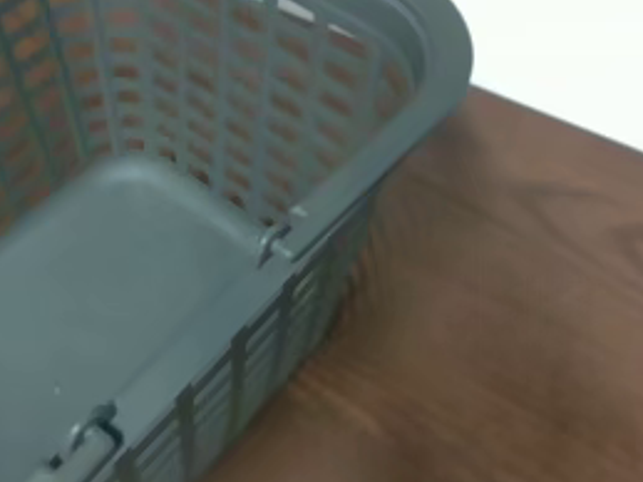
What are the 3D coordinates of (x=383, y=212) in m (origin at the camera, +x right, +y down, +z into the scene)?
(0.050, -0.023, 0.666)

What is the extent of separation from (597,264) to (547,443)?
6.40 inches

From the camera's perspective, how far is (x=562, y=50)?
0.690 m

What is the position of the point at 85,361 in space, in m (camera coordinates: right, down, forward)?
(-0.163, 0.083, 0.549)

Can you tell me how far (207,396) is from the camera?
0.354 m

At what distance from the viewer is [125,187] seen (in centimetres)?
62.4

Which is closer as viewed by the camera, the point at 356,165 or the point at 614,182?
the point at 356,165

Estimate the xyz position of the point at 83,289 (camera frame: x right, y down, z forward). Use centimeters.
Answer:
(-17.3, 3.5, 57.7)

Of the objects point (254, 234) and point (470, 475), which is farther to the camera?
point (254, 234)

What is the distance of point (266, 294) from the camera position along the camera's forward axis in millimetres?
303

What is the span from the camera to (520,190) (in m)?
0.689

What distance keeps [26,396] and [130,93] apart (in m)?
0.224

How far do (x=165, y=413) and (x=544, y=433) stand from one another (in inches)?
14.45

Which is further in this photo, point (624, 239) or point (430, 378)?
point (624, 239)

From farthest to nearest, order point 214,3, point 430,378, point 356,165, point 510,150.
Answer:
point 510,150, point 430,378, point 214,3, point 356,165

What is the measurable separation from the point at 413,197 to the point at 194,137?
19.7 centimetres

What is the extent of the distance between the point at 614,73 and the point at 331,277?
377 millimetres

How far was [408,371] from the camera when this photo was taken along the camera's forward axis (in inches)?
23.06

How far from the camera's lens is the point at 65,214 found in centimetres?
60.5

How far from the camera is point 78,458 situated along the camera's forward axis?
0.252m

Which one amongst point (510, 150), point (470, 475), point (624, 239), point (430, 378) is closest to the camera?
point (470, 475)

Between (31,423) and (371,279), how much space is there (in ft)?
0.880

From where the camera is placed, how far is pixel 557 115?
2.433ft
